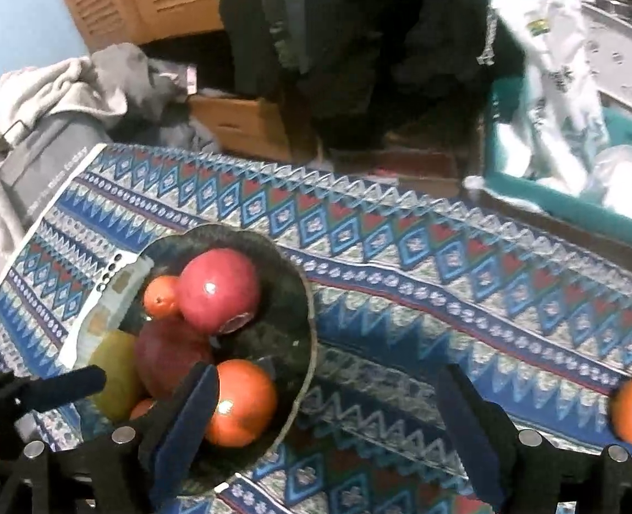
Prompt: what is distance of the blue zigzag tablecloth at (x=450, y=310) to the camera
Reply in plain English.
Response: The blue zigzag tablecloth at (x=450, y=310) lies at roughly 0.255 m from the camera.

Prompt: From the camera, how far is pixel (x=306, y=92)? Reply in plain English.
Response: The depth of pixel (x=306, y=92) is 0.502 m.

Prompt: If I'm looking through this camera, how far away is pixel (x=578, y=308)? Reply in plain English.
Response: The camera sees pixel (x=578, y=308) at a depth of 0.240 m.

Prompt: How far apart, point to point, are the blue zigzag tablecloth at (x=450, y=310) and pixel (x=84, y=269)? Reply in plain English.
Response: The vector from the blue zigzag tablecloth at (x=450, y=310) to pixel (x=84, y=269) has a length of 0.438 m.

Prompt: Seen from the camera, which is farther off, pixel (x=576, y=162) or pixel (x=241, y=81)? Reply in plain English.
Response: Ranking pixel (x=576, y=162) and pixel (x=241, y=81) by depth, the farther comes out as pixel (x=241, y=81).

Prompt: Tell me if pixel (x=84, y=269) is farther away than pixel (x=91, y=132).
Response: no

